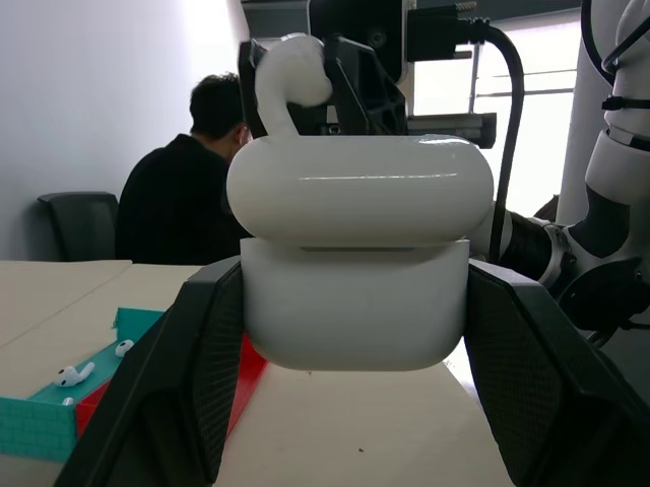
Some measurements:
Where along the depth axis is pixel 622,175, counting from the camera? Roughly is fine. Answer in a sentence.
Relative to the camera, pixel 622,175 sits at a depth of 0.29 meters.

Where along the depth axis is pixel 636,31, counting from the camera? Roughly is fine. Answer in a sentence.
Relative to the camera, pixel 636,31 sits at a depth of 0.26 meters.

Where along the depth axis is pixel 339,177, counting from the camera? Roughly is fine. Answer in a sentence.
Relative to the camera, pixel 339,177 sits at a depth of 0.08 meters.

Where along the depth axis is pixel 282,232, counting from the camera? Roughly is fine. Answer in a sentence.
Relative to the camera, pixel 282,232 sits at a depth of 0.08 meters.

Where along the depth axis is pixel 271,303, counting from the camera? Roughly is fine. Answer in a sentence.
Relative to the camera, pixel 271,303 sits at a depth of 0.09 meters.

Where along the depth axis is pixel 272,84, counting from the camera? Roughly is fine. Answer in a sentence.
Relative to the camera, pixel 272,84 sits at a depth of 0.10 meters.

